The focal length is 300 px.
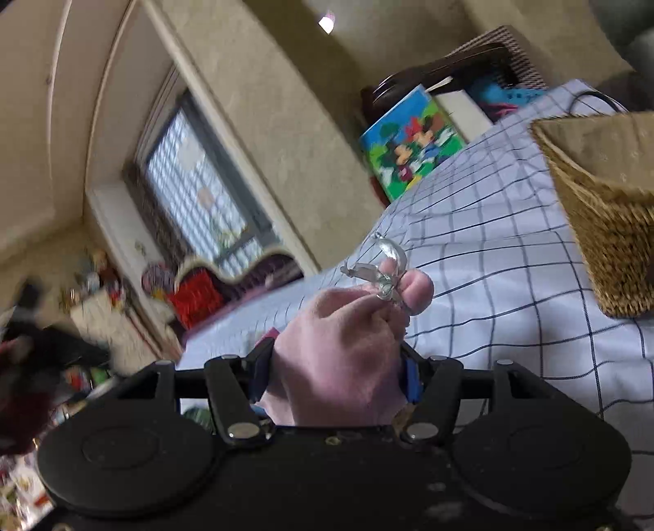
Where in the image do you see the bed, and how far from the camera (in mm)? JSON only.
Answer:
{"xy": [491, 262], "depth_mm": 242}

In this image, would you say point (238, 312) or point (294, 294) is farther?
point (238, 312)

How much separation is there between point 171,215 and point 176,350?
4.318 ft

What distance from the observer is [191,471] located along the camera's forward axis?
0.133 feet

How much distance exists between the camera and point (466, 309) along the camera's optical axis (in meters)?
0.253

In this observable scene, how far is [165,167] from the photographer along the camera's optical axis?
2.580 m

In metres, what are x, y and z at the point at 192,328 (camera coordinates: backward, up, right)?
(-2.224, -0.477, -1.132)

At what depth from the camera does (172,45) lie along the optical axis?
0.843 meters

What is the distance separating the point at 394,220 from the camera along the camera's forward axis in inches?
19.30

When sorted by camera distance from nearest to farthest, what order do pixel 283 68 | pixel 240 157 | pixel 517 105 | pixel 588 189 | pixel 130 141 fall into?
pixel 588 189, pixel 517 105, pixel 283 68, pixel 240 157, pixel 130 141

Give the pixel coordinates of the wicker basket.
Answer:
(605, 213)

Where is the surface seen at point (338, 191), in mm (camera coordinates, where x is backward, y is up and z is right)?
(-861, 221, 11)

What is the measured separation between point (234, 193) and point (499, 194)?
7.418ft

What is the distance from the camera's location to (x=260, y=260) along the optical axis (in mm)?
2220

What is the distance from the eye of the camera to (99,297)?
233.8 centimetres

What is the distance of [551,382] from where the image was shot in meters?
0.147

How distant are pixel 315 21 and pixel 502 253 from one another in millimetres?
1294

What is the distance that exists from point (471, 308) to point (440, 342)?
4.1 cm

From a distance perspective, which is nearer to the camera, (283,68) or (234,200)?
(283,68)
